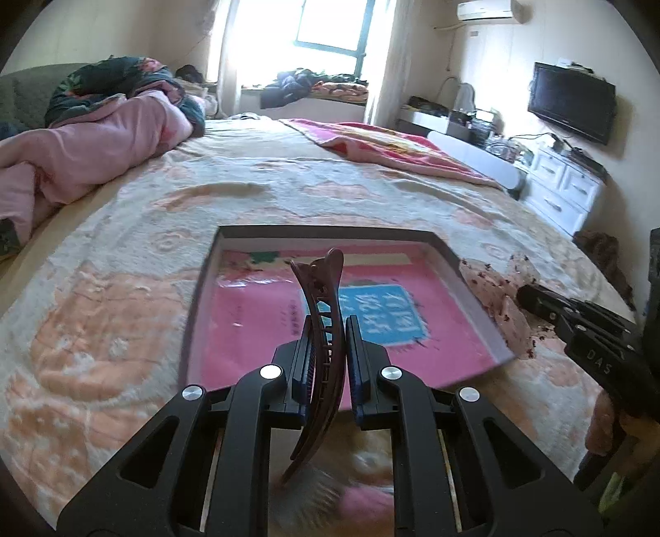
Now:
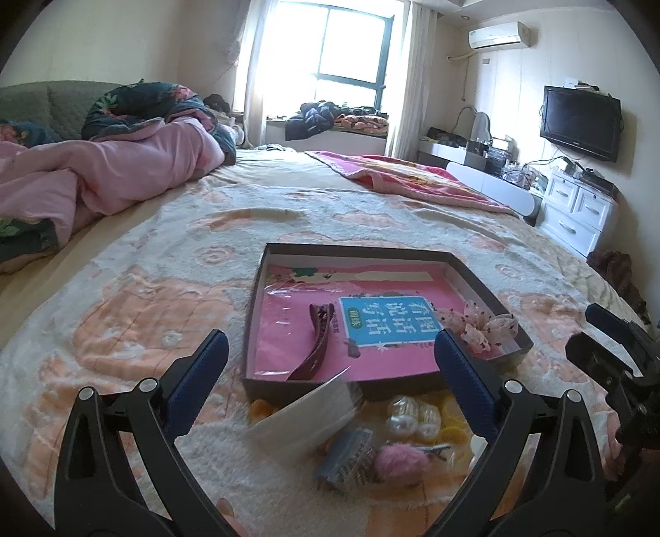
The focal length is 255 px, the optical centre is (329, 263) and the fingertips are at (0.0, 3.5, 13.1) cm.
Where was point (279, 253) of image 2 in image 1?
[235, 237]
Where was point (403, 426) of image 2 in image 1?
[370, 463]
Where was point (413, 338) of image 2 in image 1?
[388, 340]
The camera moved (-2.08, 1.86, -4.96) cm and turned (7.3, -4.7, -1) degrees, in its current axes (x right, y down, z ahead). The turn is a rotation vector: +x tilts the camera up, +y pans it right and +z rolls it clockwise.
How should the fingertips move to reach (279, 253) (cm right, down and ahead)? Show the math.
Same point in image 1: (235, 237)
Lens distortion: too large to triangulate
Depth by eye: about 35.7 cm
Right of the camera = (x - centre x) * depth / focal length = (279 - 329) * 35.7 / 255 = -7.0 cm
Down from the camera = (y - centre y) * depth / focal length = (253 - 263) * 35.7 / 255 = -1.4 cm
From the fingertips = (right, down, depth) - fingertips = (-7.0, -1.4, 35.7) - (0.0, 3.5, 13.1) = (-7.0, -4.9, 22.6) cm
Would the fingertips close on that exact spot? no
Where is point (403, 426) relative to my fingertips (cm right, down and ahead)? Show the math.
Same point in image 1: (370, 463)
Lens distortion: too large to triangulate
Depth by eye: about 14.7 cm
Right of the camera: about 5.2 cm
Down from the camera: about 11.5 cm
From the fingertips = (right, down, depth) - fingertips = (5.2, 11.5, 14.7) - (0.0, 3.5, 13.1) = (5.2, 8.0, 1.6) cm
Would the fingertips close on that exact spot? no
